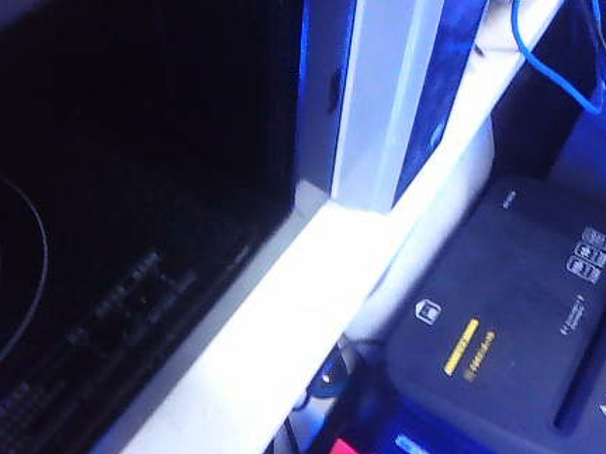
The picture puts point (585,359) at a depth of 0.620 meters.
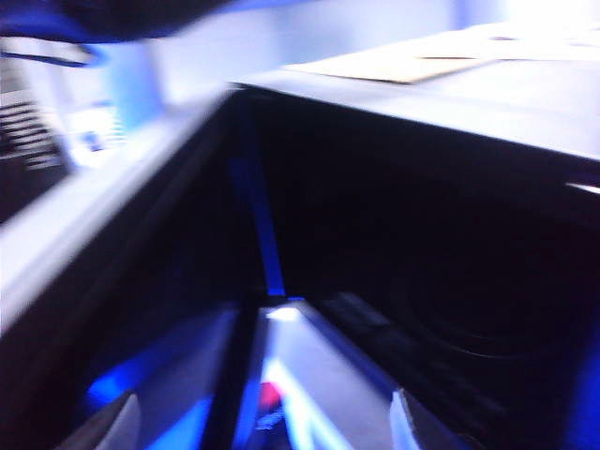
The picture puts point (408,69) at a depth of 0.322 meters.
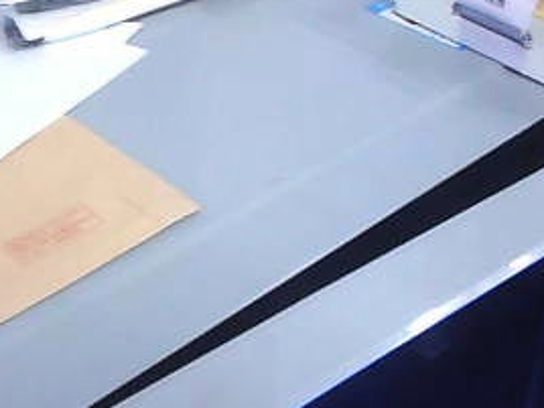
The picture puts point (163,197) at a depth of 0.360 meters.
